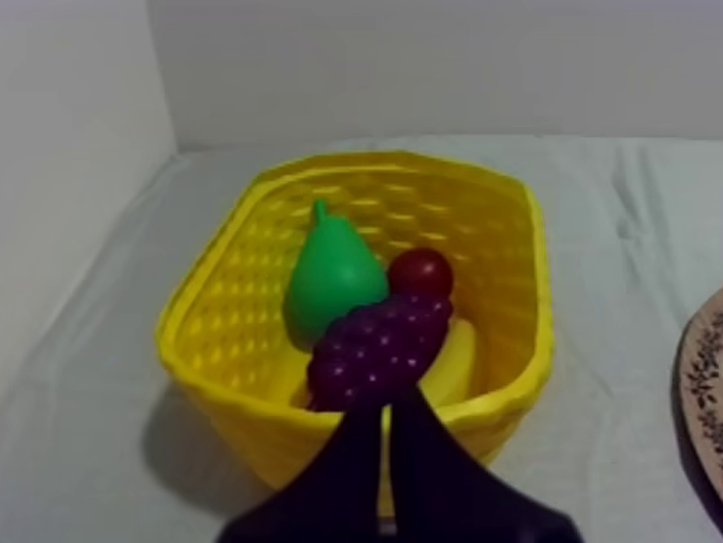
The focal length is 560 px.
> Quick one: depth of the pale wall at <16, 217>? Give it in meters.
0.399
> Camera-to-green pear at <332, 282> range? Give it in meters.
0.355
> Estimate the distance that separates the spot at <481, 150> and the pale wall at <16, 217>. Give it in meters.
0.469
> Distance from camera: which is greater, the small red fruit at <419, 270> or the banana at <461, 361>?
small red fruit
> Could you estimate how far the spot at <655, 429> is from the camera? Give it in meters.
0.294
